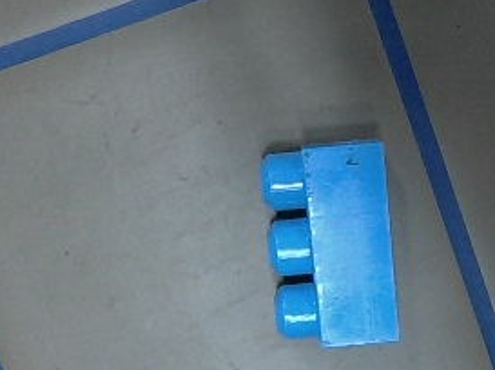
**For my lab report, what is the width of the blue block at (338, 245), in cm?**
5.6 centimetres

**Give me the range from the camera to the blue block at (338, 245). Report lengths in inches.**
15.3 inches

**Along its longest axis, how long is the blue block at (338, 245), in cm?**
9.3 centimetres

